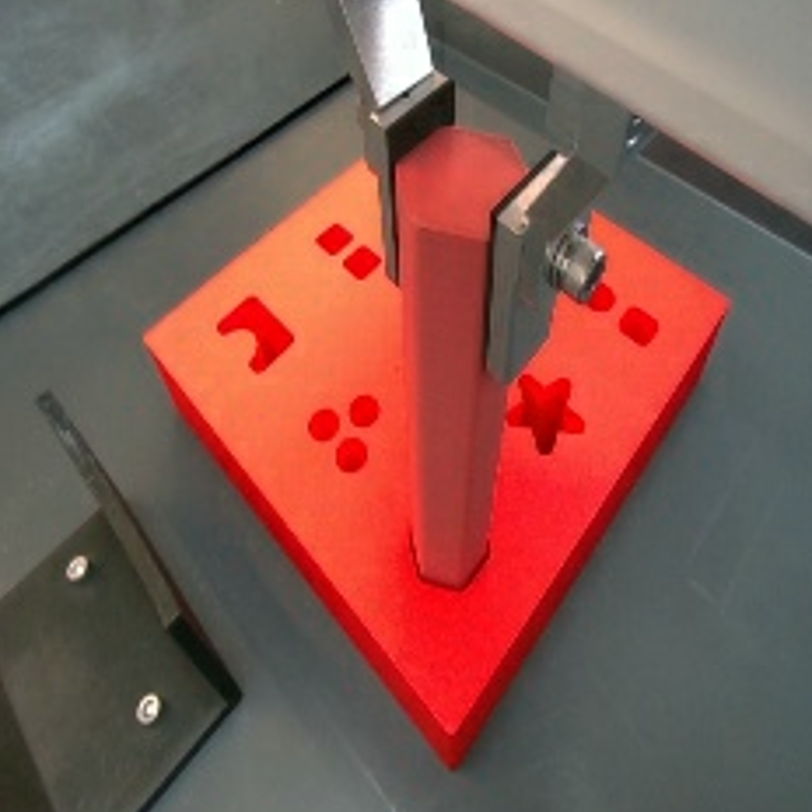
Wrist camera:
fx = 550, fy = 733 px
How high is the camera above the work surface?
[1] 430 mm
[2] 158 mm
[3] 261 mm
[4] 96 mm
3
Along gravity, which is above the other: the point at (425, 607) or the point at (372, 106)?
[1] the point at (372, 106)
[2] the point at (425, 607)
1
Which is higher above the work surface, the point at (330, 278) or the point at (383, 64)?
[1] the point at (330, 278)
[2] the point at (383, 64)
2
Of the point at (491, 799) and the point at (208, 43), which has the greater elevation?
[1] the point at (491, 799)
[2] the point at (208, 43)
2
